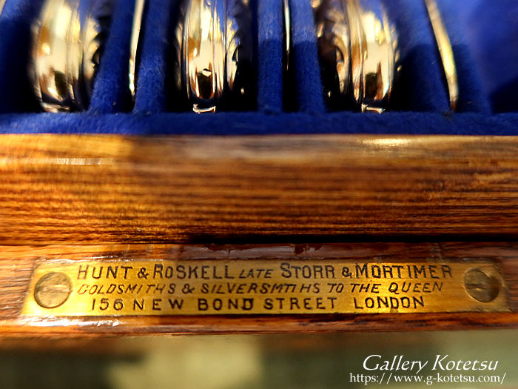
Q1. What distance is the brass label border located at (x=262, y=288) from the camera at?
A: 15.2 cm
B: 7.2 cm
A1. B

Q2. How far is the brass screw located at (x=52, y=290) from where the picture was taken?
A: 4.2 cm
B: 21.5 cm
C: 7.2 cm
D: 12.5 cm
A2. C

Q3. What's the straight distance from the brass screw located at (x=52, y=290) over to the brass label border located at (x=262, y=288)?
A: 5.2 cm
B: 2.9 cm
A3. B

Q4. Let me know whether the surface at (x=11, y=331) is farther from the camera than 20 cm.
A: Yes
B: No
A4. B

